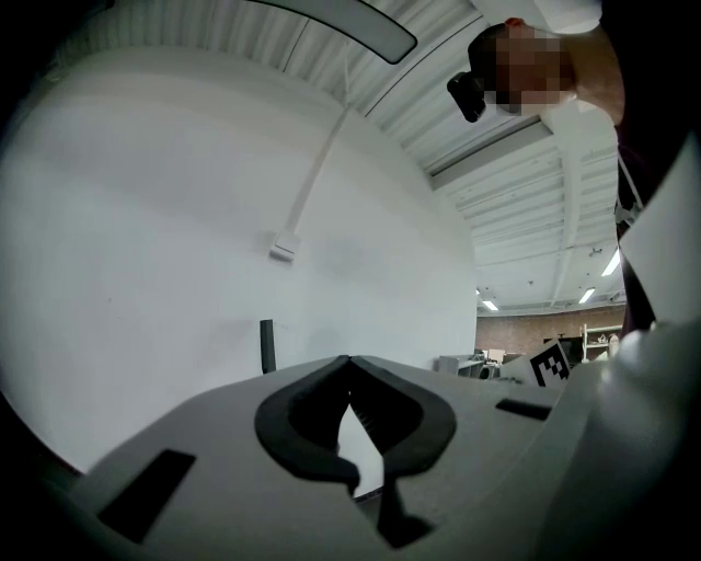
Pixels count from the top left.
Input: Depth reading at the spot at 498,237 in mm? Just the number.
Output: 1939
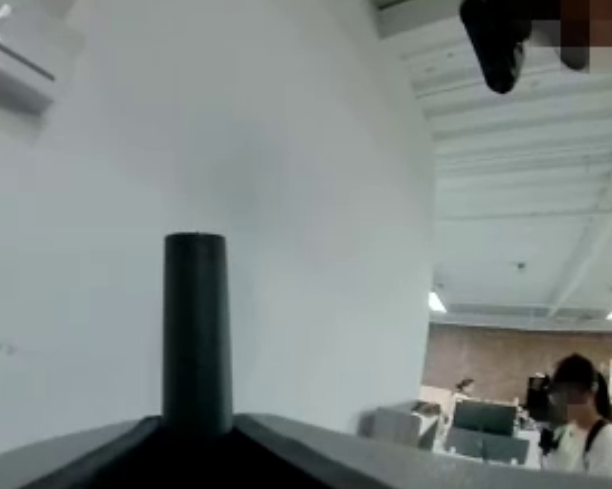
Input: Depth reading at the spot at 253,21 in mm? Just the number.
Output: 583
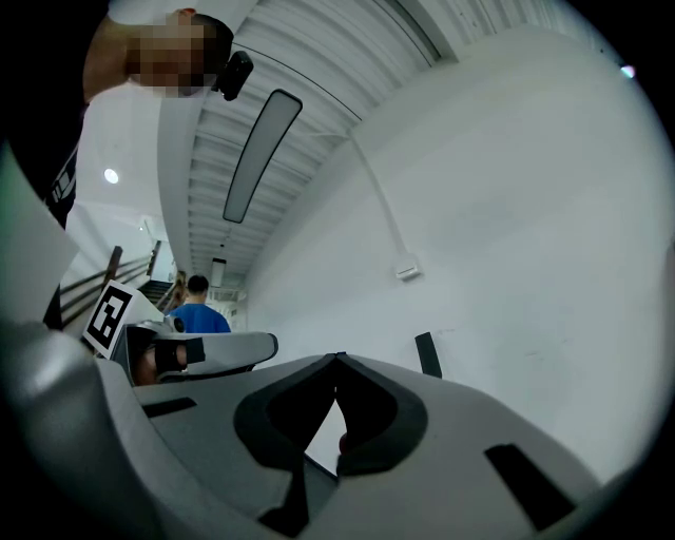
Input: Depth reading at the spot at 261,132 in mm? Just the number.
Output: 724
